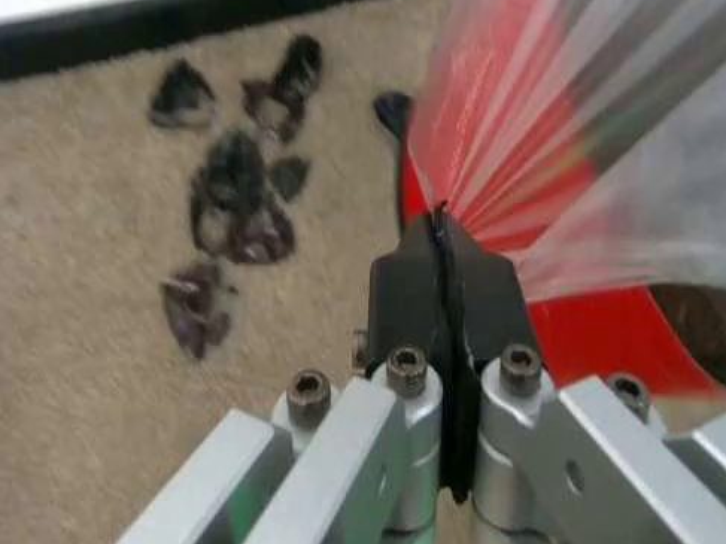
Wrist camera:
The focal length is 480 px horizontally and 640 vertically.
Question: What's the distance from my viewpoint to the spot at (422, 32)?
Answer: That's 57.8 centimeters.

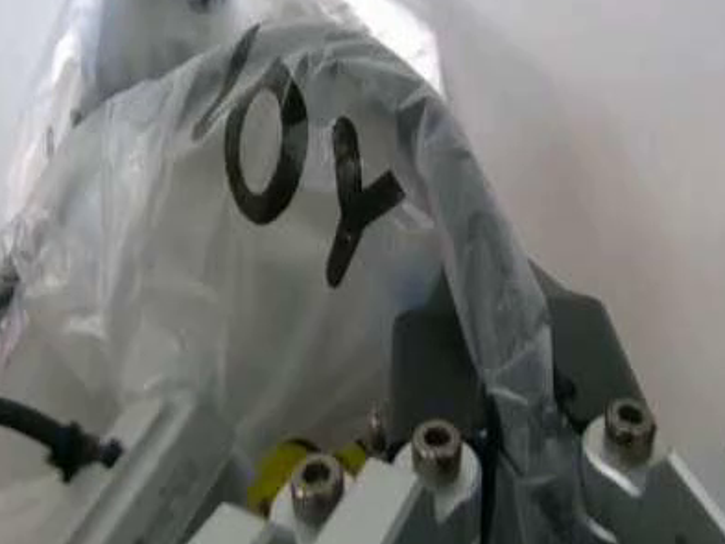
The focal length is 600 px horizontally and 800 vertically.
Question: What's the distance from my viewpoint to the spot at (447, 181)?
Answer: That's 11.5 centimeters.

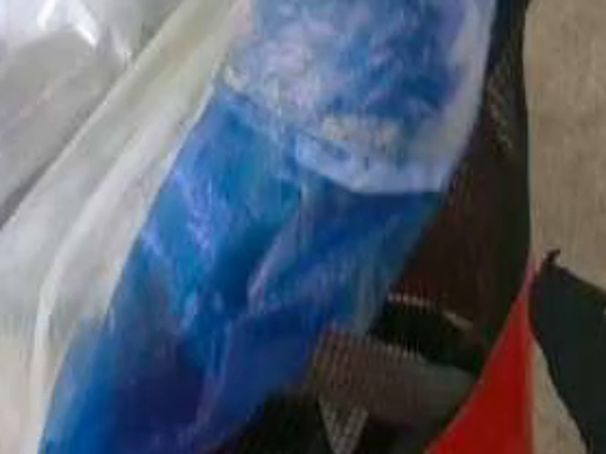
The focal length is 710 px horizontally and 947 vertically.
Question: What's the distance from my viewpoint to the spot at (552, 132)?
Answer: That's 65.8 centimeters.

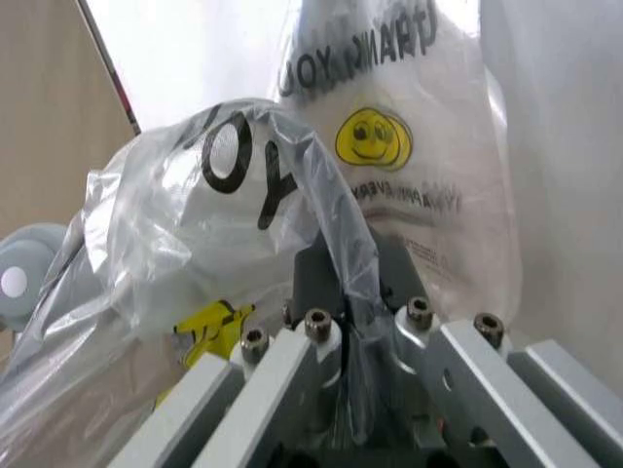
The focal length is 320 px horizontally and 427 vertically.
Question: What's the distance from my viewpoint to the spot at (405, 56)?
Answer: That's 32.7 centimeters.

